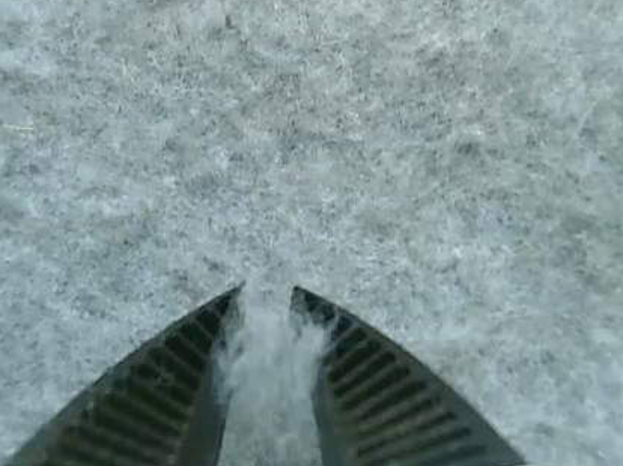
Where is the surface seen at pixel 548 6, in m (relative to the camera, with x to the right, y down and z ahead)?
(0.050, -0.048, 0.145)

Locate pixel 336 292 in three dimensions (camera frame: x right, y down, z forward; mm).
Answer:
(5, 12, 141)

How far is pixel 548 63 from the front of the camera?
0.474ft

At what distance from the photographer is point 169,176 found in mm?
142

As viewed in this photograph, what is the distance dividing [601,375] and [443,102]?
0.063 m

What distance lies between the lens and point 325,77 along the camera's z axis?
0.472 feet

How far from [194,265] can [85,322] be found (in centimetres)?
2.5

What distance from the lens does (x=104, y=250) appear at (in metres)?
0.141

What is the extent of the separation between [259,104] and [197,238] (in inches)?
1.23

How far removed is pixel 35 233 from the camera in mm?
141

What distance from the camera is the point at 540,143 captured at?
14.3cm

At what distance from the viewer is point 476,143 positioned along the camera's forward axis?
0.143 metres

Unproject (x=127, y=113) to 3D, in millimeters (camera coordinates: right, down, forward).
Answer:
(-39, -26, 143)

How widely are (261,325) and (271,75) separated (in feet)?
0.173

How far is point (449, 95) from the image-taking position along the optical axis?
0.144 meters

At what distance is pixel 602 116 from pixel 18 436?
0.137 meters

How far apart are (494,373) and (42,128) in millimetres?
107

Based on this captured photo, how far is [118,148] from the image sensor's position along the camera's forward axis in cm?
14.2
